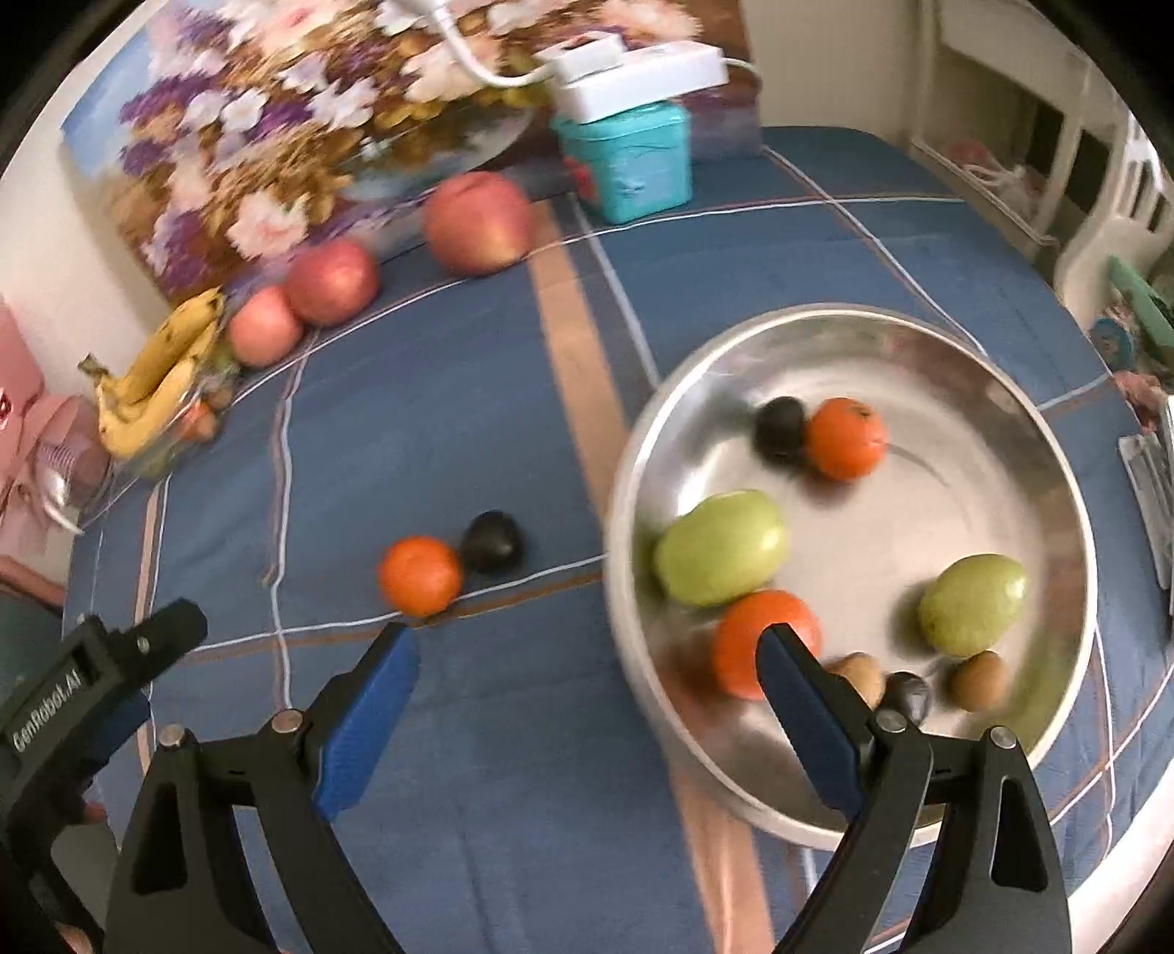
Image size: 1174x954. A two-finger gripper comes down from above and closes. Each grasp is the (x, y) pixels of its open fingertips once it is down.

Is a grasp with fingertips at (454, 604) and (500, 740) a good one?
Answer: No

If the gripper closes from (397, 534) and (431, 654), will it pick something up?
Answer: Yes

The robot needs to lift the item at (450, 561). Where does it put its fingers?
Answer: [[414, 640], [508, 496]]

